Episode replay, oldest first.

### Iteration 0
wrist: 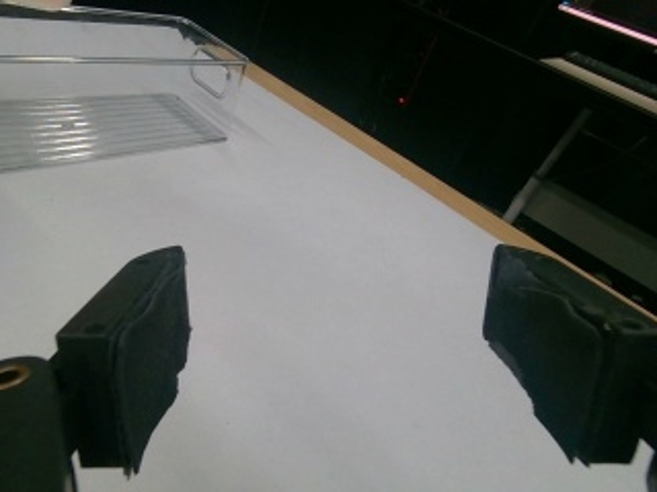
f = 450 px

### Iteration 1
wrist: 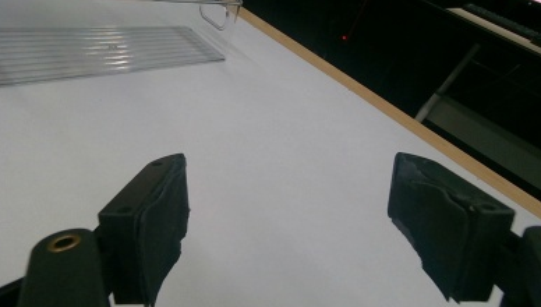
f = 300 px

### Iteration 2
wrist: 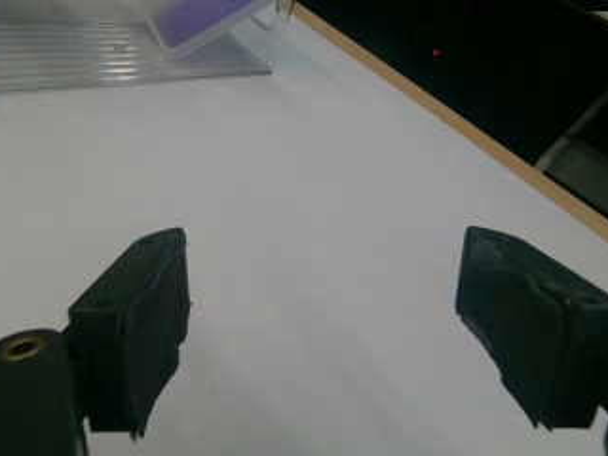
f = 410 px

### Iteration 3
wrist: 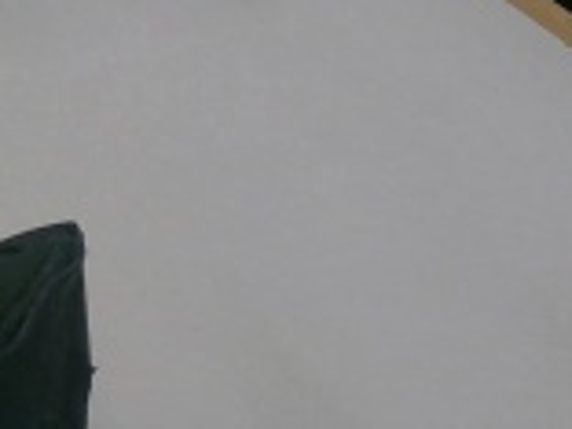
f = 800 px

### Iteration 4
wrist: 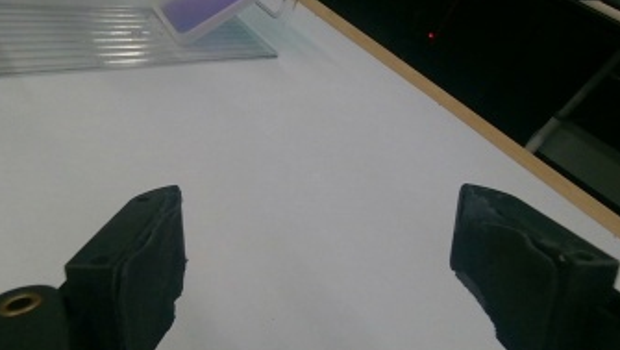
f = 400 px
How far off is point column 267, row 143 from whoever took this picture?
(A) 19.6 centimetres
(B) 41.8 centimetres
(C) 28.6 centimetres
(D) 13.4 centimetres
(C)
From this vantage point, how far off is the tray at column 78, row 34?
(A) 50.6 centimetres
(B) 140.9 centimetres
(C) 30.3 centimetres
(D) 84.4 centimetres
(C)
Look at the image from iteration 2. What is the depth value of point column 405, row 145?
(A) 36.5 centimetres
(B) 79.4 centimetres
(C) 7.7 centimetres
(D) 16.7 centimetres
(A)
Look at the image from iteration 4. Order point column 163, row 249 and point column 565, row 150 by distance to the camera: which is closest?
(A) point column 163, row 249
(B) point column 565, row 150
(A)
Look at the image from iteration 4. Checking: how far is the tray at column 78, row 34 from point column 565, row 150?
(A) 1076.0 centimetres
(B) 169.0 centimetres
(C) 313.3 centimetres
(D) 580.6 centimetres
(B)
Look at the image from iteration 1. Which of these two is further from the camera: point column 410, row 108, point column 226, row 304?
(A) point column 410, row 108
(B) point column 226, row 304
(A)
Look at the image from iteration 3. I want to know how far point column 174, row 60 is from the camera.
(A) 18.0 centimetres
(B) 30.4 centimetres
(B)
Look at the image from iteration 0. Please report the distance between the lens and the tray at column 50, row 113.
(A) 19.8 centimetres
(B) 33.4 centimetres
(B)
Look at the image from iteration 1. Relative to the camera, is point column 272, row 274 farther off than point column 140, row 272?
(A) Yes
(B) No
(A)
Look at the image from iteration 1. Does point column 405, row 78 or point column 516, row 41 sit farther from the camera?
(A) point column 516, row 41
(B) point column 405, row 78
(B)
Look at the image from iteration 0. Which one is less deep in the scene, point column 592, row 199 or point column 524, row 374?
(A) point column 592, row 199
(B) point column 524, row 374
(B)
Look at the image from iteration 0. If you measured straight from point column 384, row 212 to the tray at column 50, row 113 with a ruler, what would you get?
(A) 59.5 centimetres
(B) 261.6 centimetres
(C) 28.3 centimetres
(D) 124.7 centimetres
(C)
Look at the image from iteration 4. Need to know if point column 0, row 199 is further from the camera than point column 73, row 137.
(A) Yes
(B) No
(B)
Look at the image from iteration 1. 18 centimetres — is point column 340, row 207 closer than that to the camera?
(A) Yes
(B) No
(B)
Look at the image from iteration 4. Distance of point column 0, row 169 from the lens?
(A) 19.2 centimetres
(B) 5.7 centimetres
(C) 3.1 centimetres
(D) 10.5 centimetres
(A)
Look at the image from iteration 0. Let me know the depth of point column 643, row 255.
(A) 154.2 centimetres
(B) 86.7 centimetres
(A)
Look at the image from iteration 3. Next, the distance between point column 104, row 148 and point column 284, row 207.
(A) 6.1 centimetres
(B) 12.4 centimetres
(A)
